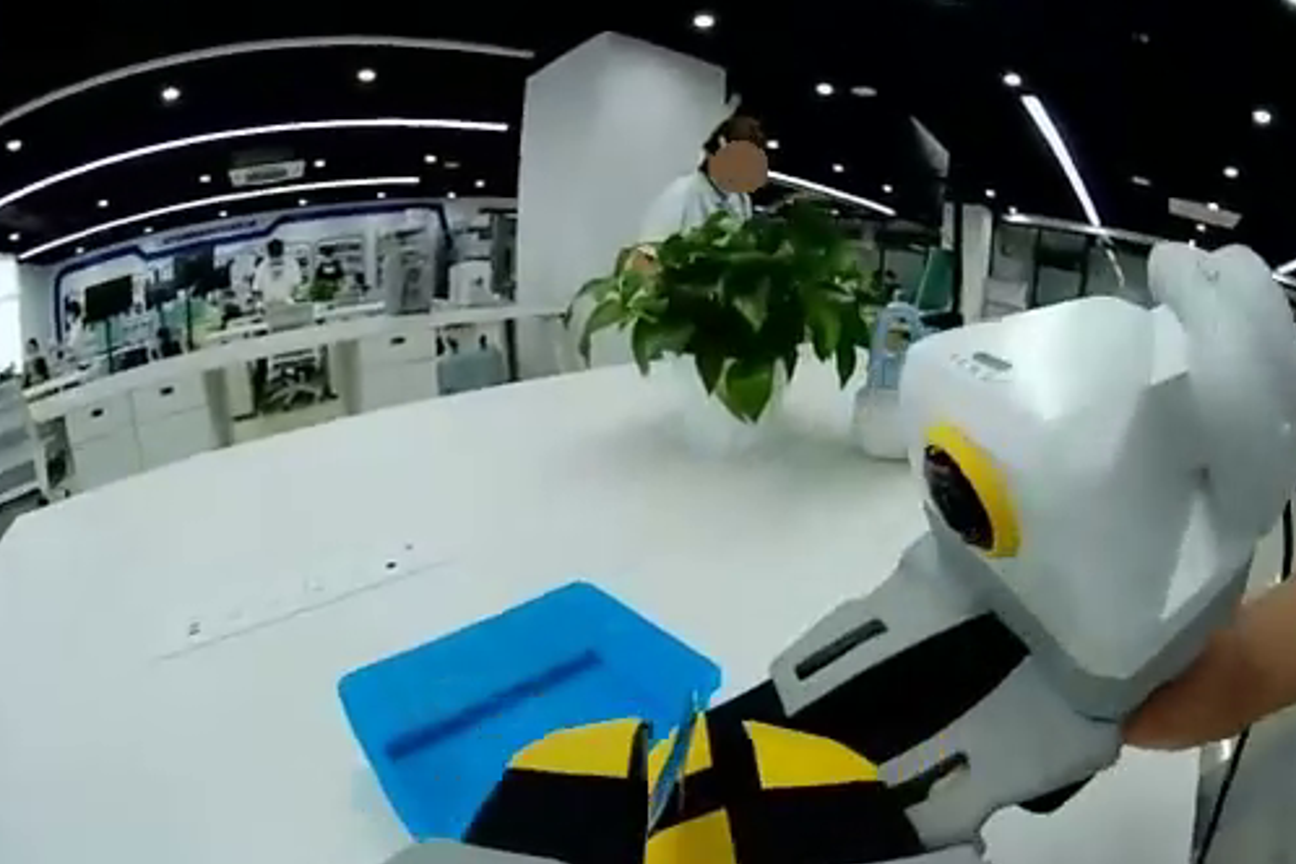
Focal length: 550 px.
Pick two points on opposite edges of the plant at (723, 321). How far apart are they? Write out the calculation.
Actual span: about 30.8 cm
Edges: (636, 357), (858, 267)
Span in the image = sqrt((858 - 636)^2 + (357 - 267)^2) = 240 px
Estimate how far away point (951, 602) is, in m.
0.124
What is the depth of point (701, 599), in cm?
40.8
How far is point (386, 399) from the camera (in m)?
2.276
